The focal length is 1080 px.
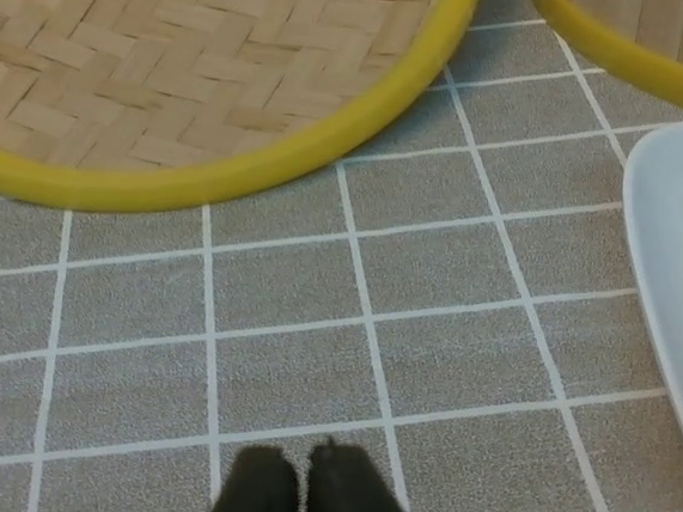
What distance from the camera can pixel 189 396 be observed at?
302mm

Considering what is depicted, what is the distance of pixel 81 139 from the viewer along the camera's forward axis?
1.258 feet

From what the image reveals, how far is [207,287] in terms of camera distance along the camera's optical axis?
0.335 meters

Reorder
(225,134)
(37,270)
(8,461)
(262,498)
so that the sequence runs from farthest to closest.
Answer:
1. (225,134)
2. (37,270)
3. (8,461)
4. (262,498)

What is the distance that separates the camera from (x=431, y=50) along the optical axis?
15.32 inches

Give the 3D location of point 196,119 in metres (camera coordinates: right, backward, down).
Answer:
(-0.053, -0.389, -0.050)

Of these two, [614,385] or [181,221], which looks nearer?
[614,385]

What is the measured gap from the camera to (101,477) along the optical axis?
283mm

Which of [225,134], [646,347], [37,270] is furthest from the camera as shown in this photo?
[225,134]

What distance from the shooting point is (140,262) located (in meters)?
0.345

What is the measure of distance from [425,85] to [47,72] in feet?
0.471

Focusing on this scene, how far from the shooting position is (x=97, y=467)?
0.286 m

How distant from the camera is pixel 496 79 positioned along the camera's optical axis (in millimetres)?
414

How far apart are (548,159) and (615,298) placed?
6.9 centimetres

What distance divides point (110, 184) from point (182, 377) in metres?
0.086

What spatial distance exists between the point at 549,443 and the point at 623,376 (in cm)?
3.2

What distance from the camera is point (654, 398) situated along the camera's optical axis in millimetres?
298

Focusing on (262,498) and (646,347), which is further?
(646,347)

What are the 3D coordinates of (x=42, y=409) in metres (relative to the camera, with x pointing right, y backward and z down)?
(-0.084, -0.301, 0.044)

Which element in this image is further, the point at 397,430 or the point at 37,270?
the point at 37,270

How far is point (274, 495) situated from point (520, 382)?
0.693 feet

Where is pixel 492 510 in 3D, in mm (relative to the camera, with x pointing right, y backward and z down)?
(38, -273, 64)

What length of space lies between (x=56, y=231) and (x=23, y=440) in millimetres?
89
